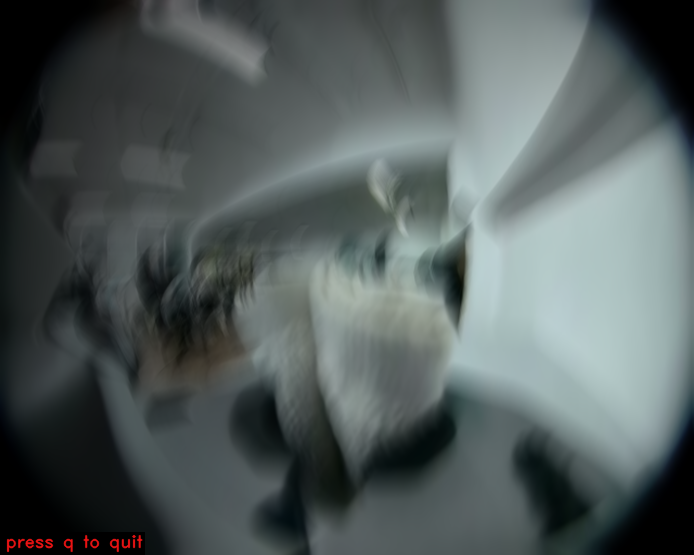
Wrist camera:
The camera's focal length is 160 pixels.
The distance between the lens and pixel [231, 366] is 1.4 m.
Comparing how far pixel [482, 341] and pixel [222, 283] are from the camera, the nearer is pixel [482, 341].
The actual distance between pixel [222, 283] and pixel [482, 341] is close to 3.9 m.
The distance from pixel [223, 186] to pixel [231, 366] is 4.5 m.
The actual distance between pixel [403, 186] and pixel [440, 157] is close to 2.2 m.
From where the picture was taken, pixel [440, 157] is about 1.3 m away.
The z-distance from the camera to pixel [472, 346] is 0.5 m.
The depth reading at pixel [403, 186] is 3.3 m.
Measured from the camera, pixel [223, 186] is 3.4 m away.
